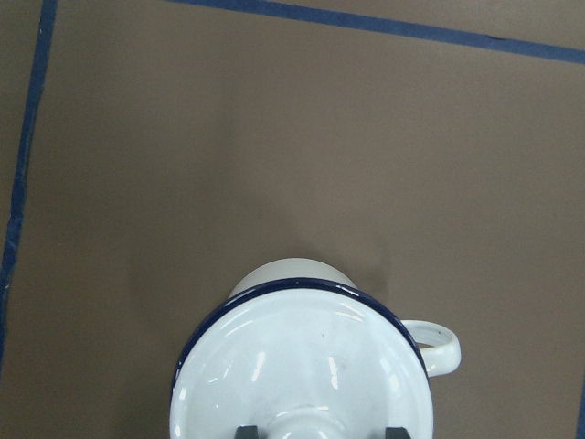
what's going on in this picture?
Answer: a round white piece with a dark blue rim sits over a white cup-like container on a brown surface marked with blue lines, with the gripper tips just showing at the bottom.
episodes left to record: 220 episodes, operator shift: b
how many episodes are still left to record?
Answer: there are 220 episodes left to record.
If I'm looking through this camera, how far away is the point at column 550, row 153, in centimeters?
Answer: 29.0
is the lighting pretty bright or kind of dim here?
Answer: it's kind of dim, with a few bright reflections on the shiny white surface.
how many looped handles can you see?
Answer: there's just one looped handle.
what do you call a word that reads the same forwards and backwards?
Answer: it's called a palindrome.
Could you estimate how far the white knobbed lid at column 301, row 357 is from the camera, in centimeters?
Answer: 15.9
